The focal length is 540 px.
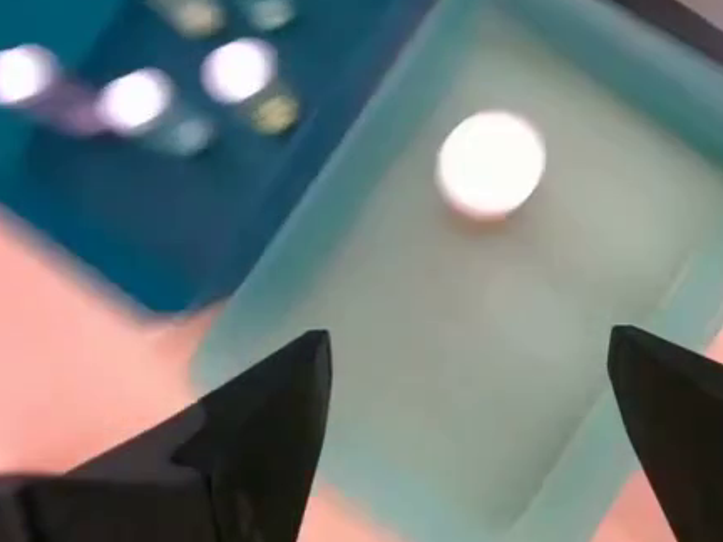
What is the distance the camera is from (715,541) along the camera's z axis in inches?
2.80

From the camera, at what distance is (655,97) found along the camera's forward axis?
0.27 meters

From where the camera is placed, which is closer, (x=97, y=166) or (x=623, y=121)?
(x=623, y=121)

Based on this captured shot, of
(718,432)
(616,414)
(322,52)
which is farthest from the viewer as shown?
(322,52)

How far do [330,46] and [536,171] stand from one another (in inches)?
6.28

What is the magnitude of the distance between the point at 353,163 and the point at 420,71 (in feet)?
0.21

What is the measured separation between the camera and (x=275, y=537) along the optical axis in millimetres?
84

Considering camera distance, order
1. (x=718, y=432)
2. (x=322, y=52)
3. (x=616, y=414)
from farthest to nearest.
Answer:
(x=322, y=52) > (x=616, y=414) > (x=718, y=432)

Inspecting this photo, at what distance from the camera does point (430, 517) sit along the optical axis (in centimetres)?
29.1

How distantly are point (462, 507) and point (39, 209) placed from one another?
0.906 ft

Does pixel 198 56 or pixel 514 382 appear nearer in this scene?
pixel 514 382

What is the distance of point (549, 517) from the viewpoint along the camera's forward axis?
0.920ft

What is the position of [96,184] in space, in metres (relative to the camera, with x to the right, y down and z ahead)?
(-0.154, -0.051, 0.339)

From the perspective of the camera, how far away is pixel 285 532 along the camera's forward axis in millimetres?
88

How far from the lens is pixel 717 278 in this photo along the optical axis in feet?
0.91

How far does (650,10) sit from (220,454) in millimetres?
333

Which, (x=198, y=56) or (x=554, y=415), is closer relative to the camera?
(x=554, y=415)

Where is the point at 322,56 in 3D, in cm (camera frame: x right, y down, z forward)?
(-2.2, -12.8, 32.6)

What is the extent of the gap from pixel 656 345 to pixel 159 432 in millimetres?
79

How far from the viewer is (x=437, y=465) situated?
293mm

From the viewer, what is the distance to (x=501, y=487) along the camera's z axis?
0.940 ft

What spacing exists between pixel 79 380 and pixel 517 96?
29.8 cm

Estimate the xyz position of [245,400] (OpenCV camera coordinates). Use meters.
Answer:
(-0.015, 0.017, 0.076)
